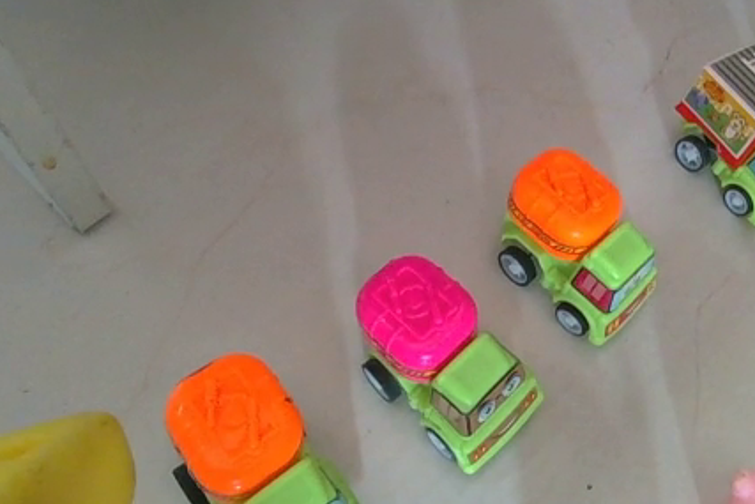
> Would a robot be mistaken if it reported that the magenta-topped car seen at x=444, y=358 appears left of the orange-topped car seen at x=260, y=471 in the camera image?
yes
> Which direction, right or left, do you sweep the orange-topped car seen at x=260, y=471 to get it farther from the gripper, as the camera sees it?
left
